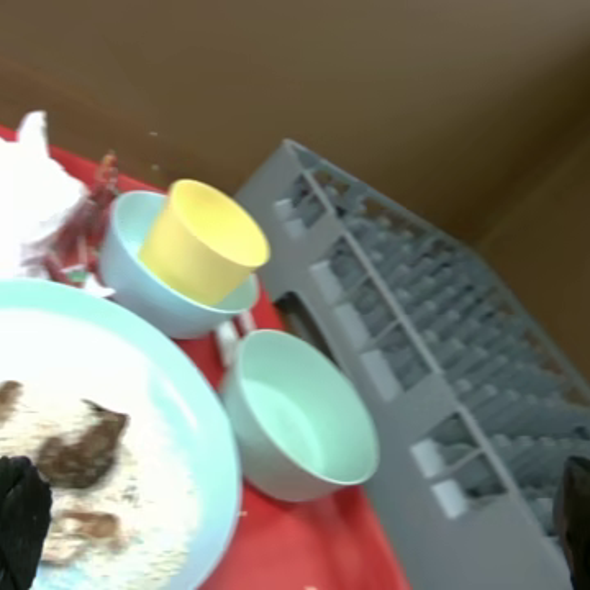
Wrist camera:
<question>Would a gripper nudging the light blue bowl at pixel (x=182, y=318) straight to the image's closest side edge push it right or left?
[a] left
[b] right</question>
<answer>a</answer>
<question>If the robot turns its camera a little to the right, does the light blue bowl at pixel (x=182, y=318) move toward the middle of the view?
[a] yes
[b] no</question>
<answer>b</answer>
